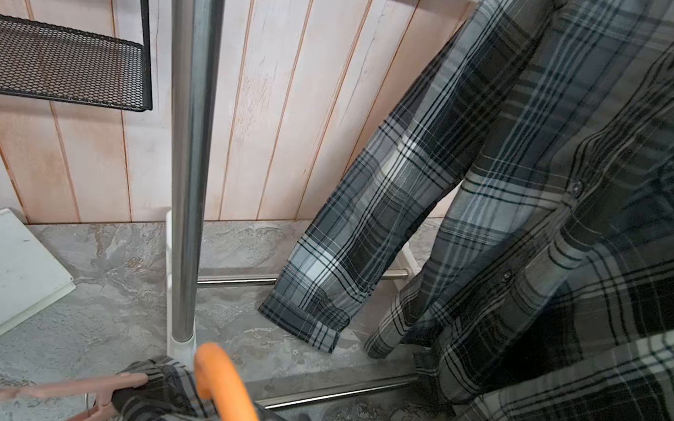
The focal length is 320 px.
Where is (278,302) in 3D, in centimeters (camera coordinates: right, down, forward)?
(-8.3, 12.1, 43.5)

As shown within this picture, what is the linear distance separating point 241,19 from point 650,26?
0.337 m

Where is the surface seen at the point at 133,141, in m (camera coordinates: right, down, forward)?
(-0.266, -0.085, 0.394)

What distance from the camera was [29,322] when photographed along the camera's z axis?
303mm

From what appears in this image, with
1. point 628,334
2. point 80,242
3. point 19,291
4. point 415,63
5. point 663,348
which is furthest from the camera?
point 415,63

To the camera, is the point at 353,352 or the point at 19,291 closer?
the point at 19,291

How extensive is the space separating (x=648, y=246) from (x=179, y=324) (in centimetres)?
38.3

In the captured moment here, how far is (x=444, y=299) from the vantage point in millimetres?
391

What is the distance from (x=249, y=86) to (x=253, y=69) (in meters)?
0.020

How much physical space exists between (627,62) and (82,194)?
1.876 feet

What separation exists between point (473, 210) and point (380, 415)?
262mm

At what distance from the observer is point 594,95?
11.23 inches

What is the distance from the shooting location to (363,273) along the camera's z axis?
42.2cm

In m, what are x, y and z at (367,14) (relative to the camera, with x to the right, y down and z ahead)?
(0.031, -0.218, 0.427)

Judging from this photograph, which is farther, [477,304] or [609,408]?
[477,304]

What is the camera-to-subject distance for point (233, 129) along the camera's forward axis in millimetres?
443

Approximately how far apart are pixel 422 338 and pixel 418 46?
0.365m

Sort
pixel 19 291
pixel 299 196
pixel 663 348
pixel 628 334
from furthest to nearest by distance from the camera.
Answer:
pixel 299 196
pixel 19 291
pixel 628 334
pixel 663 348

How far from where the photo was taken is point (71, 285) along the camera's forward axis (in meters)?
0.342

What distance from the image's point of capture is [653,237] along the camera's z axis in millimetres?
270

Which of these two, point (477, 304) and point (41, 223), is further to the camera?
point (41, 223)

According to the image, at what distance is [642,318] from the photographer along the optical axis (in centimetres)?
27.9

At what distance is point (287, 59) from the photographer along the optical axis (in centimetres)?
41.8
